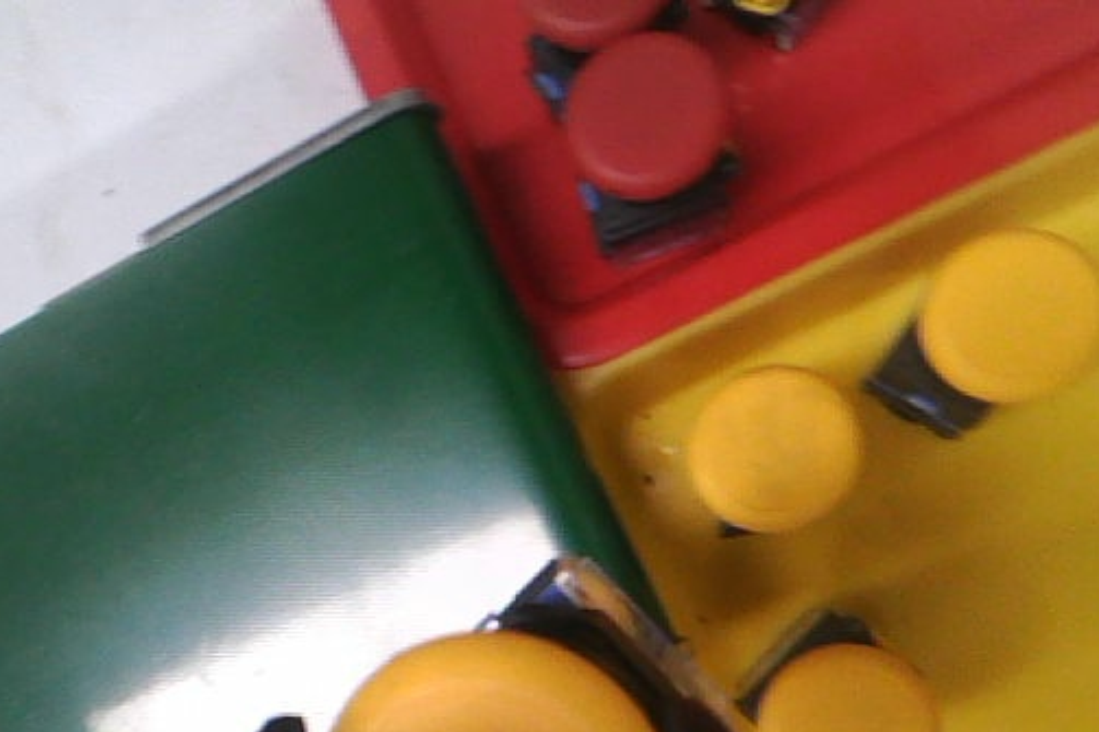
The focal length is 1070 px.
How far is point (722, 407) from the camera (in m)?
0.24
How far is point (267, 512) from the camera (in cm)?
26.9
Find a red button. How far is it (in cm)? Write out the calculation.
Location: (647, 103)
Edge pixels: (566, 116), (728, 116)
Apparent size = 728 - 566 = 162 px
Actual size ~ 3.7 cm
Depth = focal length * actual size / apparent size = 1070 * 3.7 / 162 = 24.4 cm
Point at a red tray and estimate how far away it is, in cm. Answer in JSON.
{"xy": [901, 103], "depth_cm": 31.0}
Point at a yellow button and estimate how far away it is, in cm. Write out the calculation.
Location: (1012, 317)
Edge pixels: (986, 400), (1042, 232)
Apparent size = sqrt((1042 - 986)**2 + (400 - 232)**2) = 177 px
Actual size ~ 3.8 cm
Depth = focal length * actual size / apparent size = 1070 * 3.8 / 177 = 23.0 cm
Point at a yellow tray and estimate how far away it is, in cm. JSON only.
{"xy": [1008, 556], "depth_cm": 30.3}
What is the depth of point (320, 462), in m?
0.27
